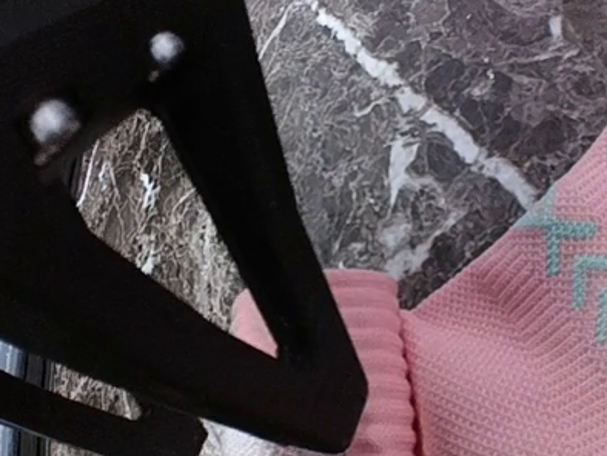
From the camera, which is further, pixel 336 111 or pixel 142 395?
pixel 336 111

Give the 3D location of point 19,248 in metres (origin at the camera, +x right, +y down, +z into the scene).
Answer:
(-0.026, 0.002, 0.044)

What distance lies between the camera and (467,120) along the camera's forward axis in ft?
0.420

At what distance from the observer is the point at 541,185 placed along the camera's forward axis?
0.352ft

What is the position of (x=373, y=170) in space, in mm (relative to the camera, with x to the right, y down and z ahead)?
(19, -16, 145)

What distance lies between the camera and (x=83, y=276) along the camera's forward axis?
50 mm

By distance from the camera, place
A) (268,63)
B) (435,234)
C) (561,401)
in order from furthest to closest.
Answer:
1. (268,63)
2. (435,234)
3. (561,401)

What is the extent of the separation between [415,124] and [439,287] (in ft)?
0.158

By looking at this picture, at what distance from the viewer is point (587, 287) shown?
8.5 cm

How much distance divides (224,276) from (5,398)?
9.0cm

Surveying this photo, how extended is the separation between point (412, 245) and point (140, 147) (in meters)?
0.183

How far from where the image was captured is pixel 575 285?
8.7cm

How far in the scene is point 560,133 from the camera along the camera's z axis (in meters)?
0.109

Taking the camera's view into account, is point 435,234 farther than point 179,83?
Yes

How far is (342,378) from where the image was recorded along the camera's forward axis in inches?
3.34

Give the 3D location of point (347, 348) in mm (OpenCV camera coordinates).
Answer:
(7, 20, 87)

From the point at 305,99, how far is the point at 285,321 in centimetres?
11.4

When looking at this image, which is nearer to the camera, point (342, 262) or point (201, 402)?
point (201, 402)

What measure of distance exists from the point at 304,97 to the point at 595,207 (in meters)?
0.115

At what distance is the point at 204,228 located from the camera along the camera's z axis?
0.192m

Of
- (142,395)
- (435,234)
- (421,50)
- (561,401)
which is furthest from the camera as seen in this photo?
(421,50)

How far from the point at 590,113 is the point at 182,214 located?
0.153m

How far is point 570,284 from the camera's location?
0.088 m
